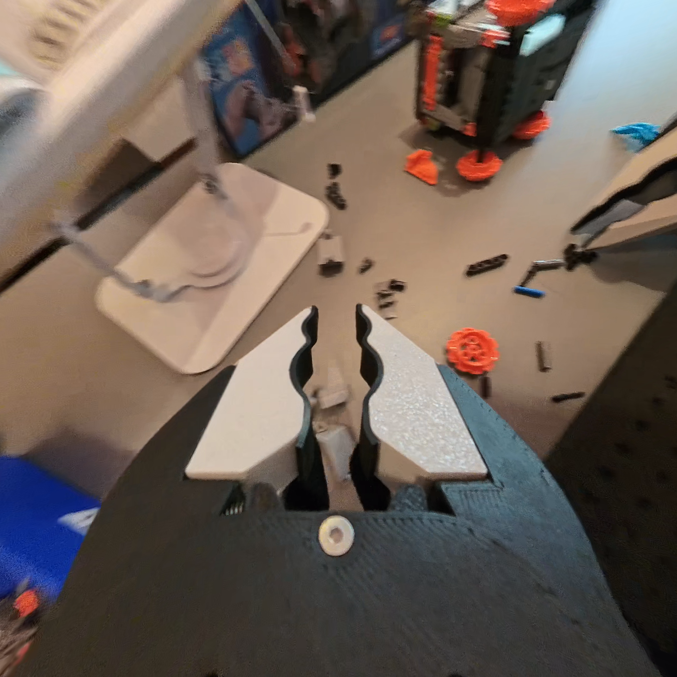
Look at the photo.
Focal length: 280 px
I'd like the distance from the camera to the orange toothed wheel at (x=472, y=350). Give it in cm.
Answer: 23.8 cm.
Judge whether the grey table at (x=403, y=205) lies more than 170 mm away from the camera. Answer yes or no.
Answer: Yes.
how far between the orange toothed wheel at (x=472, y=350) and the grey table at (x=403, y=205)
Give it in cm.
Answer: 17.1 cm.
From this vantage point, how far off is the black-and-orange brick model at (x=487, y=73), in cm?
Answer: 23.7 cm.
